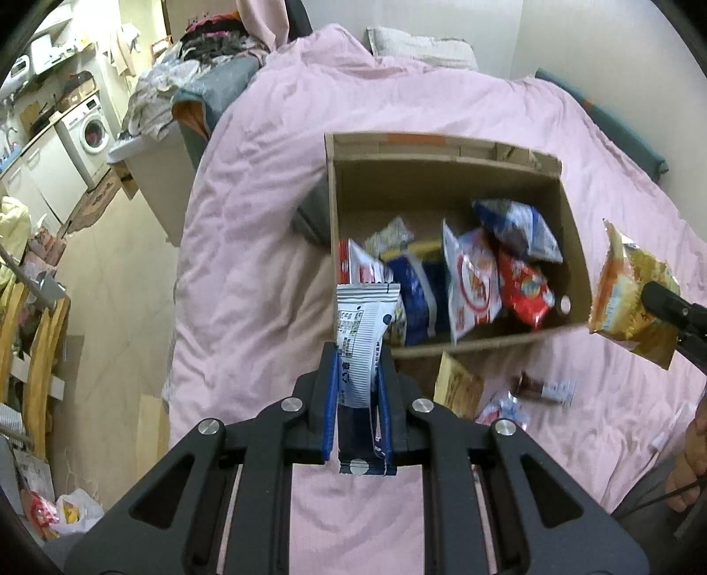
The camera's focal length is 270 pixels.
### Let me know whether point (342, 205) is farther from the camera than 0.1 meters.
Yes

### Let me know whether point (364, 441) is farther from the camera than 0.24 meters.
No

### Let me know whether point (444, 186) is farther from the camera than 0.15 meters.
Yes

